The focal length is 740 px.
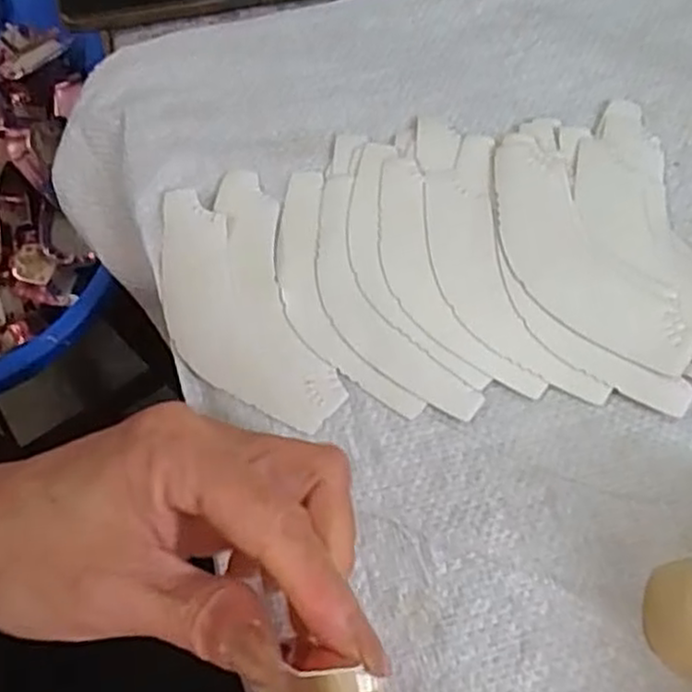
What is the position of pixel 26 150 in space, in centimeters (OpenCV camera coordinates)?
(-19.9, -12.1, 44.7)

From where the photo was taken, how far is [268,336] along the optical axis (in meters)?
0.29

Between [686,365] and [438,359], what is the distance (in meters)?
0.10

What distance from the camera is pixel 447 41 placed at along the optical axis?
36.2 cm

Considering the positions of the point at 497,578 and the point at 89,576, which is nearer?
the point at 89,576

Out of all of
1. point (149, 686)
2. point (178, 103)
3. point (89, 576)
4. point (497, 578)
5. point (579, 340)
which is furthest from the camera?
point (149, 686)

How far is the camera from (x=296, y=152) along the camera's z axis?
0.33 meters

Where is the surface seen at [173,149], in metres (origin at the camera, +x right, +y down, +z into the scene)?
(-0.079, -0.090, 0.330)

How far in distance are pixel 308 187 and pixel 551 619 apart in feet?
0.65

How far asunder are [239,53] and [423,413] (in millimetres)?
198

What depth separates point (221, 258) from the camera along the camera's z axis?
1.005 feet

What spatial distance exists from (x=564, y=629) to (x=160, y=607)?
0.484 feet

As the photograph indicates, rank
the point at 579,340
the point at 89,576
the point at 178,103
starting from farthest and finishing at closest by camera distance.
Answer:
the point at 178,103 > the point at 579,340 > the point at 89,576

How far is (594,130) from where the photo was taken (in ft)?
1.12

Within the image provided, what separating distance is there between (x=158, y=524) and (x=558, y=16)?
31.7 centimetres

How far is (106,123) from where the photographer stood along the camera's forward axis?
0.34 m

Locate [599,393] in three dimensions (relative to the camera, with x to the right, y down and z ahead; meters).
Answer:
(0.099, 0.018, 0.295)

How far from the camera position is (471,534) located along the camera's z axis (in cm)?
27.2

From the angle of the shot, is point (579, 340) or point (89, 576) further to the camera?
point (579, 340)

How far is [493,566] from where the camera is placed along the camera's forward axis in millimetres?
269

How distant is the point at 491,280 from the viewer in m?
0.31

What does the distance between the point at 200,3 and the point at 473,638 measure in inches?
12.16
